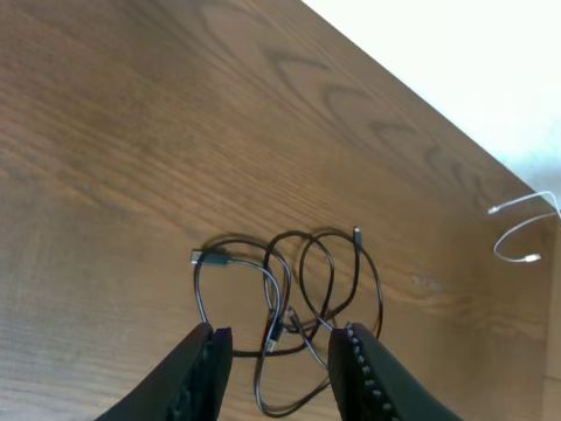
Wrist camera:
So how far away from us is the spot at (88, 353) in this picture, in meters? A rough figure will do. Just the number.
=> 0.34
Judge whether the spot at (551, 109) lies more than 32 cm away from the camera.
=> yes
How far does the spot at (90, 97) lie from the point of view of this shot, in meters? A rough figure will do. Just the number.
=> 0.36
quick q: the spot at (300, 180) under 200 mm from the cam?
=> no
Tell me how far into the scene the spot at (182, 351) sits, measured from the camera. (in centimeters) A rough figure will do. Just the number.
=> 8
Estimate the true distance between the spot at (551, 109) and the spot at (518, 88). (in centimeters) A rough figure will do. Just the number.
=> 8
